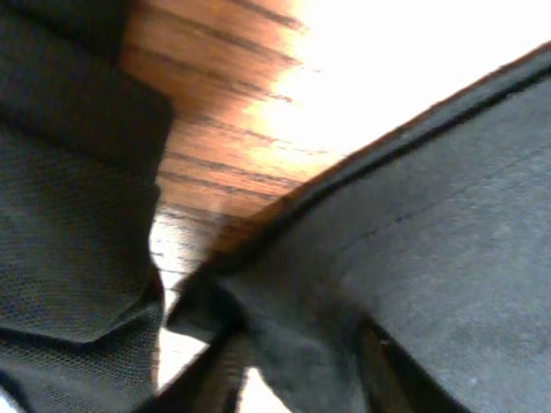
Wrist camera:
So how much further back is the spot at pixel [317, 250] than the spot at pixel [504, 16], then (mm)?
25 millimetres
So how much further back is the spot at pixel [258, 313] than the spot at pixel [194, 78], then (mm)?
26 millimetres
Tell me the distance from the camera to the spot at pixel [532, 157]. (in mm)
83 millimetres
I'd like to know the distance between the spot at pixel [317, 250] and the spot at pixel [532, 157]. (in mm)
55 millimetres
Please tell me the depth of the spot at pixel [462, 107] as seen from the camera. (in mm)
74 millimetres
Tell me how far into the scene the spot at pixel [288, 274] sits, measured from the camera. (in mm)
92 millimetres
